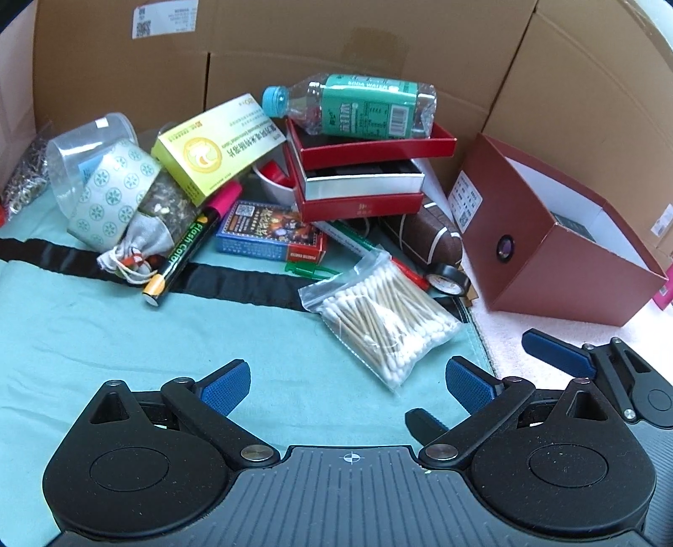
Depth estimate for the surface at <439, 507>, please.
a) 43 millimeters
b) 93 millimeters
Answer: a
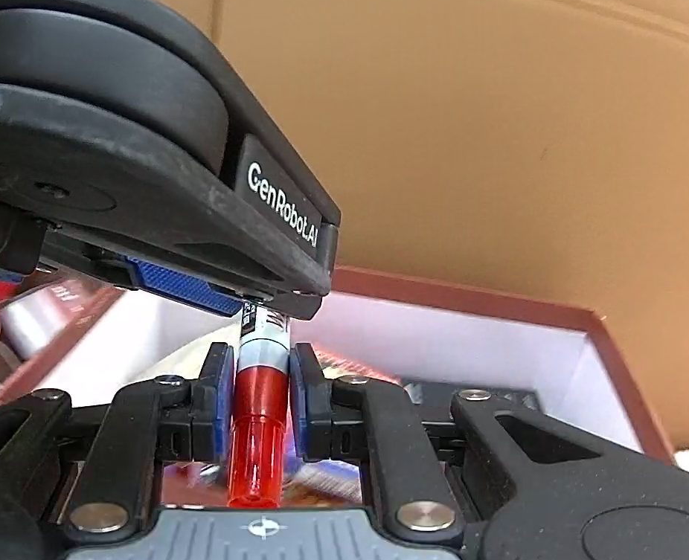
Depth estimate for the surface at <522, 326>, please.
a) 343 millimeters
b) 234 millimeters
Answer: a
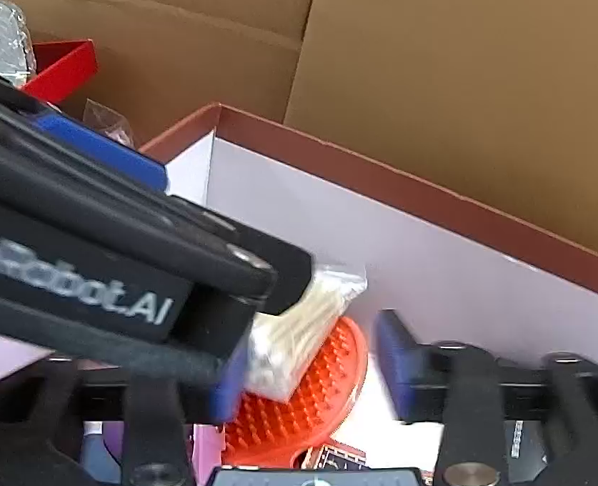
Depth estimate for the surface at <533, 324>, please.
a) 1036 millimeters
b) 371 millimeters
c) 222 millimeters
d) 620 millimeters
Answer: c
